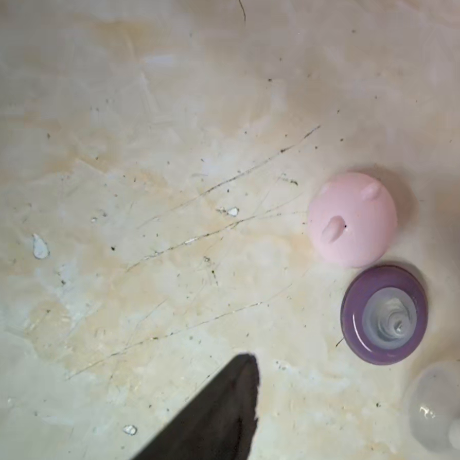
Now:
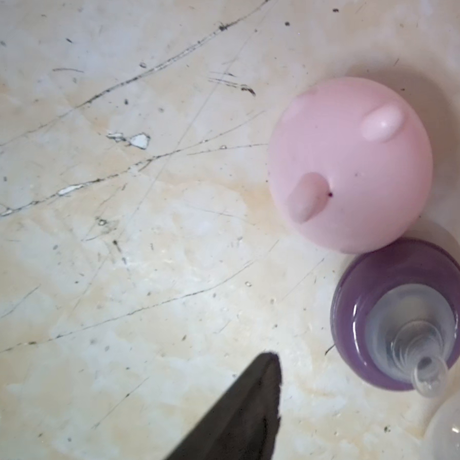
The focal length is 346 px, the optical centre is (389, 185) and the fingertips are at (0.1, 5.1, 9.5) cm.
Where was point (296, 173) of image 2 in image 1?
[328, 216]
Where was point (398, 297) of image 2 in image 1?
[381, 297]
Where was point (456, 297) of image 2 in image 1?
[417, 299]
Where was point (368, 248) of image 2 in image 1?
[364, 264]
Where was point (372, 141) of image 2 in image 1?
[365, 199]
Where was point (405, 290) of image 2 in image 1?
[386, 292]
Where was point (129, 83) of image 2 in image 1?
[231, 180]
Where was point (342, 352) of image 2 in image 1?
[347, 343]
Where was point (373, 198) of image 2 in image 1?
[366, 230]
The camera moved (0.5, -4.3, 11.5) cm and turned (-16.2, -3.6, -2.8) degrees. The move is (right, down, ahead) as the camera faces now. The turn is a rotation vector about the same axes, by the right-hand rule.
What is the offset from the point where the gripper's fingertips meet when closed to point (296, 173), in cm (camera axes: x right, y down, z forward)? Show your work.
In image 1: (328, 216)
Lens distortion: small
Without the rotation = (328, 216) rotated by (16.2, 3.6, 2.8) degrees = (351, 115)
Disparity in y = 115 - 173 = -58 px
Pixels from centre = 115 - 185 = -70 px
Depth = (focal length * move down - pixels from centre * move ahead) / disparity = (346 * (-4.3) - (-70) * 11.5) / (-58) = (-1487.8 - (-805)) / (-58) = -682.8 / (-58) = 11.8 cm
Right of the camera = (x - centre x) * depth / focal length = (296 - 389) * 11.8 / 346 = -3.2 cm
Down from the camera = (y - centre y) * depth / focal length = (173 - 185) * 11.8 / 346 = -0.4 cm
From the fingertips = (right, down, depth) - fingertips = (-3.2, -0.4, 11.8) - (0.1, 5.1, 9.5) = (-3.3, -5.5, 2.3) cm
Between the fingers? no
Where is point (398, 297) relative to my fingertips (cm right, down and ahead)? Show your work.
In image 1: (381, 297)
Lens distortion: small
Without the rotation = (381, 297) rotated by (16.2, 3.6, 2.8) degrees = (400, 196)
Disparity in y = 196 - 297 = -101 px
Pixels from centre = 196 - 185 = 11 px
Depth = (focal length * move down - pixels from centre * move ahead) / disparity = (346 * (-4.3) - 11 * 11.5) / (-101) = (-1487.8 - 126.5) / (-101) = -1614.3 / (-101) = 16.0 cm
Right of the camera ≈ 0.4 cm
Down from the camera ≈ 4.9 cm
From the fingertips = (right, down, depth) - fingertips = (0.4, 4.9, 16.0) - (0.1, 5.1, 9.5) = (0.3, -0.2, 6.5) cm
Between the fingers? no
